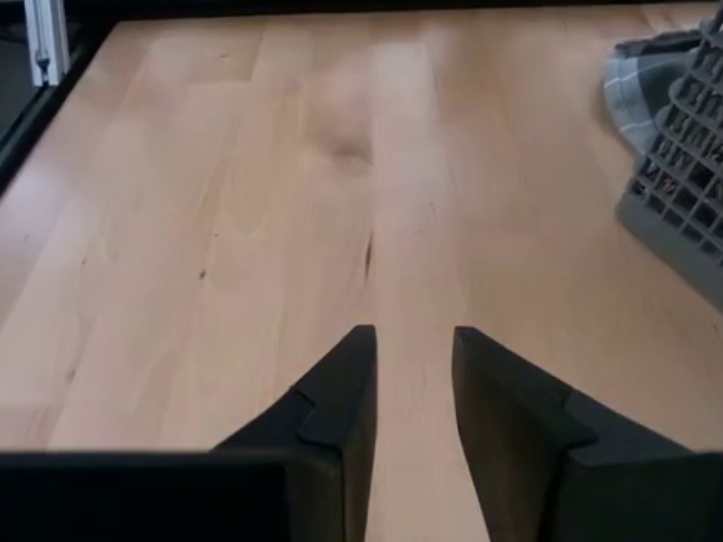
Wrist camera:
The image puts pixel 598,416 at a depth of 0.066 metres.
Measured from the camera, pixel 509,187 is 0.303 metres away.
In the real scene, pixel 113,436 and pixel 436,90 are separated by 0.307 metres, point to point.
